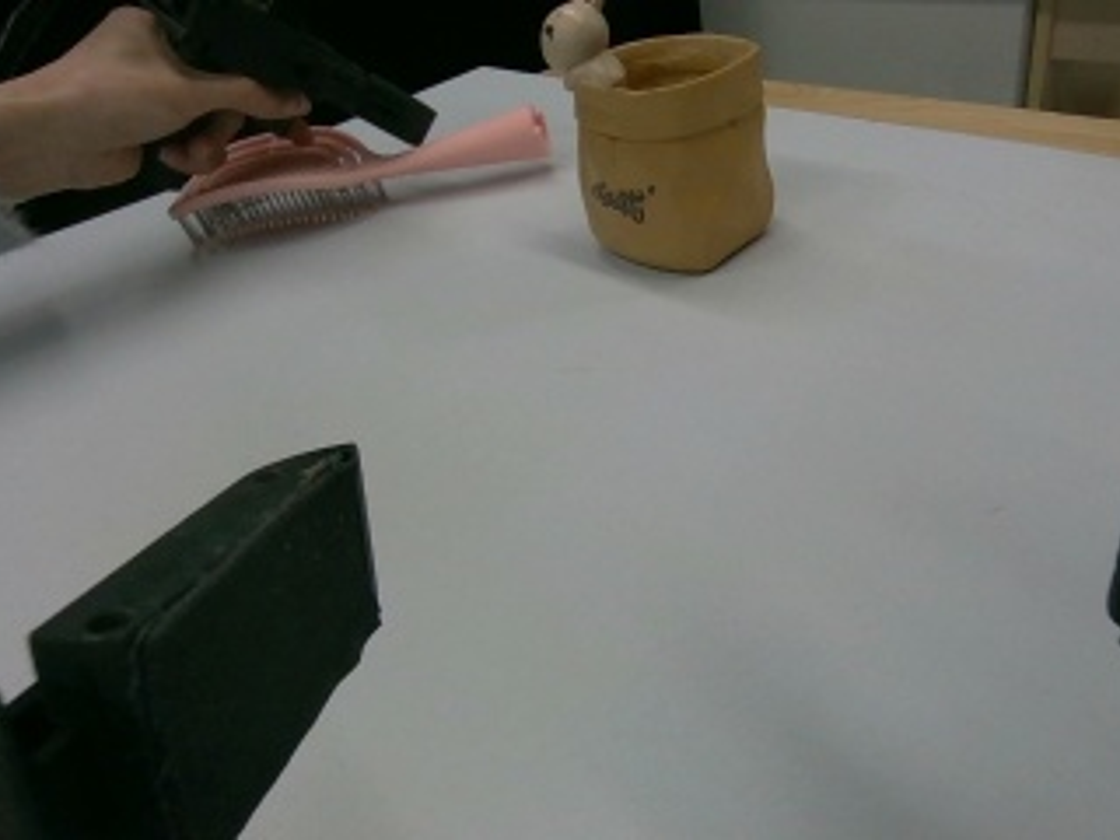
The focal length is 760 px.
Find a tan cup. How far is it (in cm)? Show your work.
Pixel: (677, 159)
Opposite edges: (578, 161), (763, 148)
Apparent span = sqrt((763 - 578)^2 + (161 - 148)^2) = 185 px
Physical span ≈ 7.6 cm
Distance from the camera = focal length * physical span / apparent span = 760 * 7.6 / 185 = 31.2 cm
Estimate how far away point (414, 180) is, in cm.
47.0
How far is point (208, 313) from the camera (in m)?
0.368
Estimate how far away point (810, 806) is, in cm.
14.8
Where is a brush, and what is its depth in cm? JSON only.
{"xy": [369, 169], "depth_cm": 42.6}
